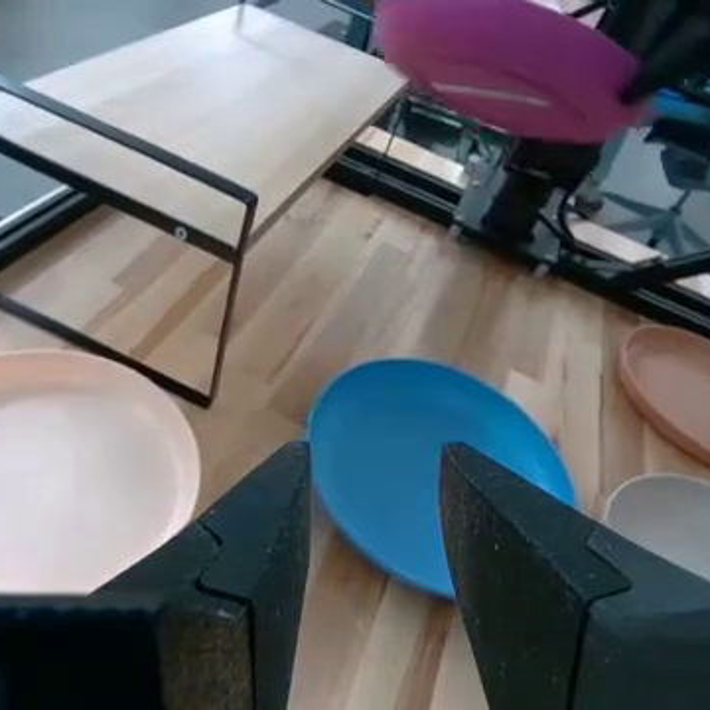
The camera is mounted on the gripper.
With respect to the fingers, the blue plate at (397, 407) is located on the right.
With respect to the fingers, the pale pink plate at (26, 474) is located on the left.
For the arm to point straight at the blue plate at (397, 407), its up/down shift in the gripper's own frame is 15 centimeters down.
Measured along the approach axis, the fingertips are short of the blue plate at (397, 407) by 36 centimeters.
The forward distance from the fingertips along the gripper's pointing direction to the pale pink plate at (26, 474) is 24 centimeters.
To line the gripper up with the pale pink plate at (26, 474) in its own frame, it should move 19 centimeters to the left and 14 centimeters down.
